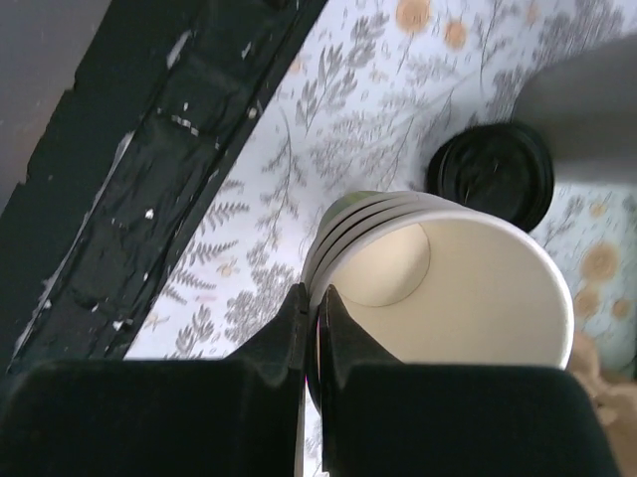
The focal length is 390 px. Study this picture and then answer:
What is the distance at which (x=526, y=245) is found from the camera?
12.5 cm

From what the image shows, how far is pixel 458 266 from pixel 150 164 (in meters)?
0.25

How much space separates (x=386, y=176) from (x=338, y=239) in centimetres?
20.5

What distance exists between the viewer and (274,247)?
32.9 centimetres

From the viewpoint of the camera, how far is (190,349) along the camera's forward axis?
336 millimetres

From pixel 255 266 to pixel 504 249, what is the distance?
0.22 metres

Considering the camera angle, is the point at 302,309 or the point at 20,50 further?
the point at 20,50

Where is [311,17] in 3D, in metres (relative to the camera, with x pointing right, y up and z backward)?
(-0.006, 0.176, -0.303)

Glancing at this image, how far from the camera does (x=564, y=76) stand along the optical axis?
0.941 feet

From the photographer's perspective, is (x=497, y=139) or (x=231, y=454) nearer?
(x=231, y=454)

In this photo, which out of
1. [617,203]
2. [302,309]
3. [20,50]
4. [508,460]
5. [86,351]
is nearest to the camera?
[508,460]

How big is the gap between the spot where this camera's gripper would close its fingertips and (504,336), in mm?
75

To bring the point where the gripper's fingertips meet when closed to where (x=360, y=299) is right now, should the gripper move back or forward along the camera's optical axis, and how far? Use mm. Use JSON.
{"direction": "forward", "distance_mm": 50}

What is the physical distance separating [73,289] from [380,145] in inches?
10.98

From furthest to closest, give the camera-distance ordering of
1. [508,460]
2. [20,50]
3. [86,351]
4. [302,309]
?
[86,351] → [20,50] → [302,309] → [508,460]

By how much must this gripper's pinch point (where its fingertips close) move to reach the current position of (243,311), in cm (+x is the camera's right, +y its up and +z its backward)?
(-6.3, -4.0, -18.6)

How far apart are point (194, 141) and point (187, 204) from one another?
50 mm

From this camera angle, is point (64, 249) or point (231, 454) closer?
point (231, 454)

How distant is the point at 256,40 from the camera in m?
0.30

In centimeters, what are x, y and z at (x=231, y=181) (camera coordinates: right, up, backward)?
(-7.0, 5.0, -31.5)

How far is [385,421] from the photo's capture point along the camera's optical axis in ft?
0.10

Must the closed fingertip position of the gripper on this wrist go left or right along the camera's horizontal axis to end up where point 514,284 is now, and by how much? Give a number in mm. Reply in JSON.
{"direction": "right", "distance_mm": 75}

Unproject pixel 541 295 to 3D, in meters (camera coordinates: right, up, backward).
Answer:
(0.078, -0.018, -0.135)

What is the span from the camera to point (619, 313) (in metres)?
0.38

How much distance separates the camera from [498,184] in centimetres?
30.0

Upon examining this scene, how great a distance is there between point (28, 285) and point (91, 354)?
0.07 m

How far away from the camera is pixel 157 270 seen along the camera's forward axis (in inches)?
12.73
